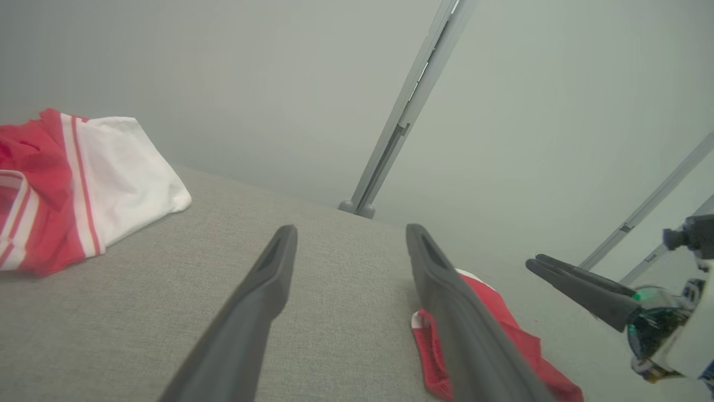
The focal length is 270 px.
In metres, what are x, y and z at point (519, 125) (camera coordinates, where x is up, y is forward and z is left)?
(0.179, 0.754, -0.457)

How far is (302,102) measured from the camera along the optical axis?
64.9 cm

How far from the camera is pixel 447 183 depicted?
0.826 meters

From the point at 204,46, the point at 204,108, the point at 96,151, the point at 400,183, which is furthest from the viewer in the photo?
the point at 400,183

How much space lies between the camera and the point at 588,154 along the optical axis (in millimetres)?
818

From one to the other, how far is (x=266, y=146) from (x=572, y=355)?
0.703 m

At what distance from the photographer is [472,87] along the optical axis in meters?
0.689

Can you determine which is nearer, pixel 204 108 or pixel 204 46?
pixel 204 46

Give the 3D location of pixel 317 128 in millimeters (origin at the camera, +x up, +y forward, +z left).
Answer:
(155, 684, 90)

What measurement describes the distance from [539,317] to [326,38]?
2.150 ft

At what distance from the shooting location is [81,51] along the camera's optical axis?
531mm

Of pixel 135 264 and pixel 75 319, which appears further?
pixel 135 264

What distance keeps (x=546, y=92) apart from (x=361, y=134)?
1.656 feet

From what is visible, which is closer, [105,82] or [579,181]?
[105,82]

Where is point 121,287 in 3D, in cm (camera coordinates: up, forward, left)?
(-7.7, 21.3, 18.4)

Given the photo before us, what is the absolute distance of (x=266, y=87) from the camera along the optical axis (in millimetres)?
621

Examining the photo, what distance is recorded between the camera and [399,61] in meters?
0.632

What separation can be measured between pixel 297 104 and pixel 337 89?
0.100 meters

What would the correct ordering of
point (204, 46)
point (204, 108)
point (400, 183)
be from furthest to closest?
point (400, 183) → point (204, 108) → point (204, 46)

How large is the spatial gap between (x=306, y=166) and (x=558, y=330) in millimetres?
615

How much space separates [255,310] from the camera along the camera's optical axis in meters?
0.076

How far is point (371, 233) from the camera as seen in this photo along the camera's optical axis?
44.8cm

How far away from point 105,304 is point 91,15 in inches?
24.12
